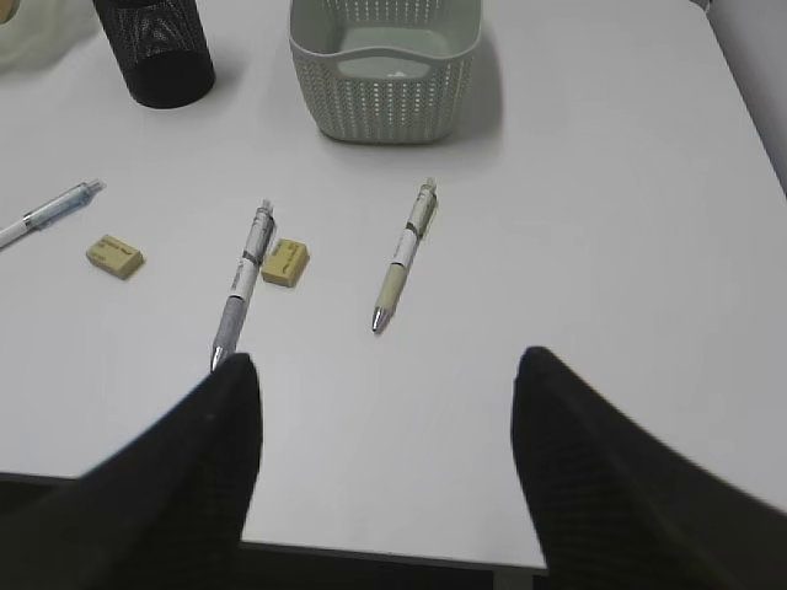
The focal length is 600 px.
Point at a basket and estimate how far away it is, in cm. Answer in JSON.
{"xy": [384, 66], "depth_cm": 46.6}
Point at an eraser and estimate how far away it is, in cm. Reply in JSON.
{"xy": [283, 269], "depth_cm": 41.0}
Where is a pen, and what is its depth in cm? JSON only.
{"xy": [424, 205], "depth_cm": 44.8}
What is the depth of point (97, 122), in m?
0.519
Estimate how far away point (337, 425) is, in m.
0.354
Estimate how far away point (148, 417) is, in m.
0.358
